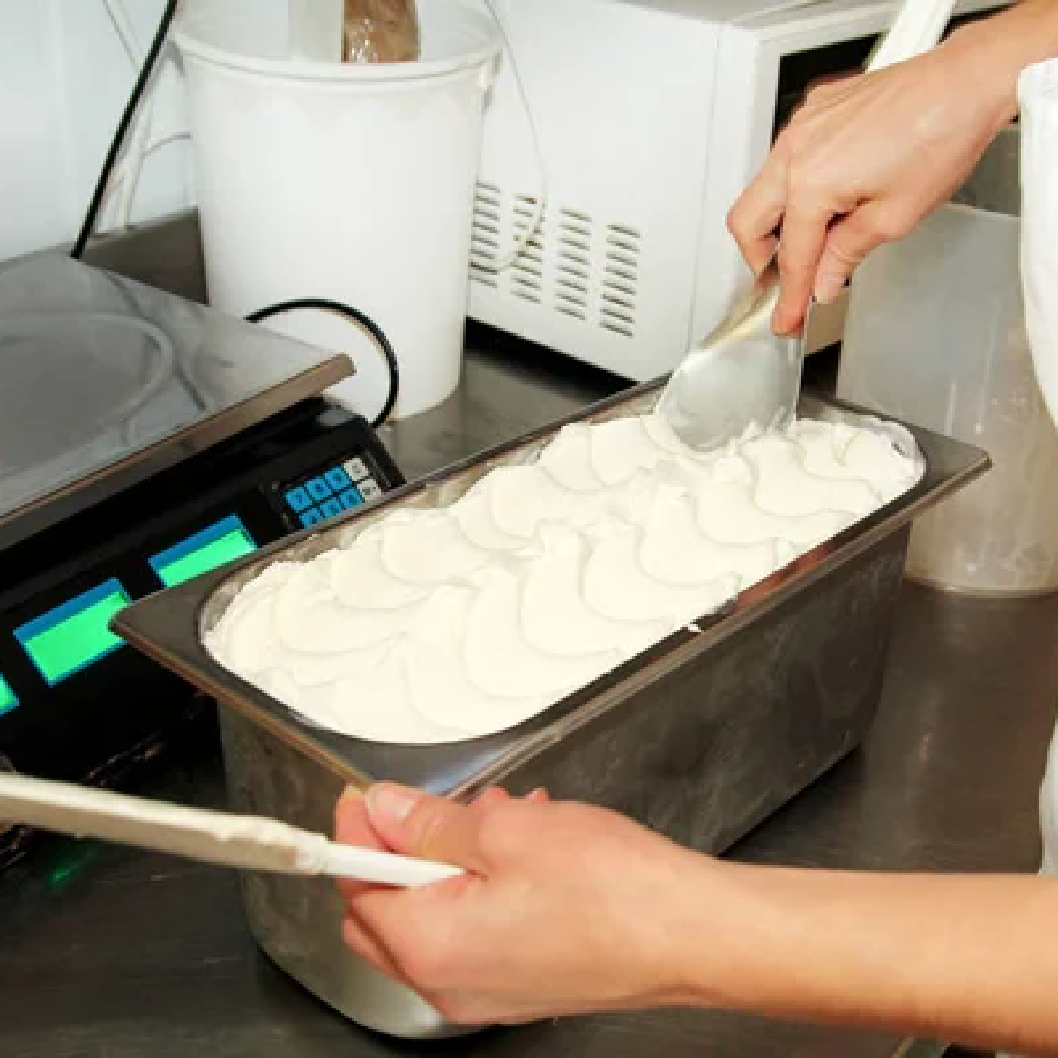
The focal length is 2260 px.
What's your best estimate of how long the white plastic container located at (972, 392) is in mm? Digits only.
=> 200
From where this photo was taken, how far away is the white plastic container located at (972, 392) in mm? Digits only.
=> 1149
